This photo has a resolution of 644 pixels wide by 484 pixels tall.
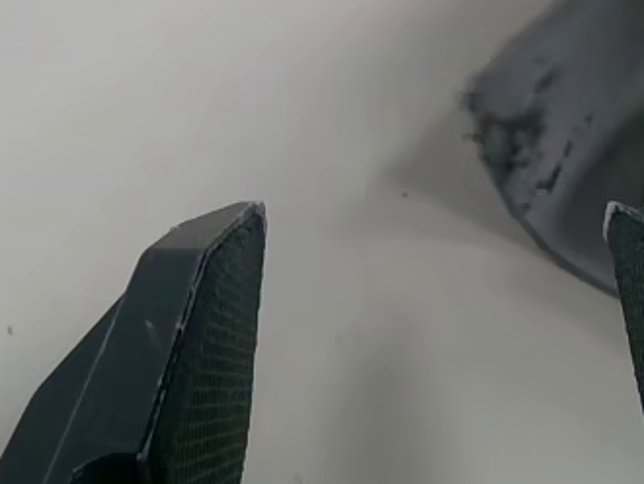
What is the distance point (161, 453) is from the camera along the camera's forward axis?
0.063 m

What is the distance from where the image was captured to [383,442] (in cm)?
16.1

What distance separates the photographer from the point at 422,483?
0.509 feet

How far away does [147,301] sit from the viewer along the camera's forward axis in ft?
0.238

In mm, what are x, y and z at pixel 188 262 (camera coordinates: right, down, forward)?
(-13, 2, 76)

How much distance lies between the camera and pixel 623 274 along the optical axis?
10.0cm

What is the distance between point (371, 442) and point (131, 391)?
0.342ft

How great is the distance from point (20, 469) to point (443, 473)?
10.8 centimetres

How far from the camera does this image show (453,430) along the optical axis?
160 millimetres

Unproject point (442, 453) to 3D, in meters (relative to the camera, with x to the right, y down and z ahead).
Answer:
(0.024, 0.042, 0.158)

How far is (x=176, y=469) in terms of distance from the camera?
6.6cm

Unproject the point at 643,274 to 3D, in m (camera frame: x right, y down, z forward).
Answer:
(0.039, 0.004, 0.092)

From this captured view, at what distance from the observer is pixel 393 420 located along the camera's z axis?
0.164m

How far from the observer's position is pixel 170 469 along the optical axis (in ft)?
0.213
